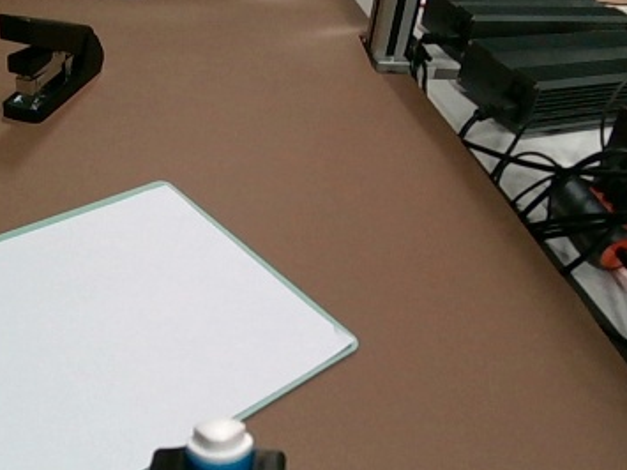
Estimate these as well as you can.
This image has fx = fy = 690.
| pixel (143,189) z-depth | 53.0 centimeters |
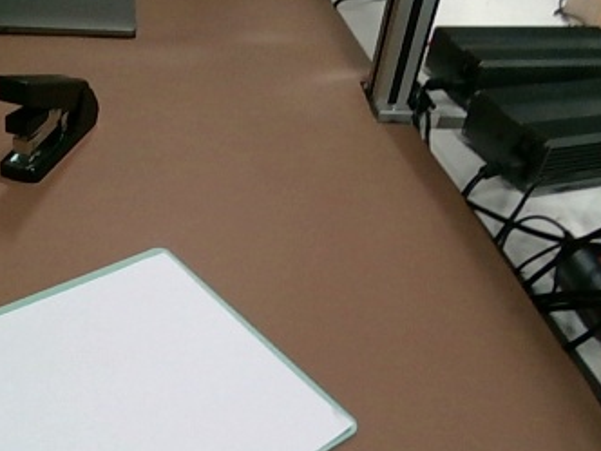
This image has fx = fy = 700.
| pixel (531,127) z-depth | 72.1 centimeters |
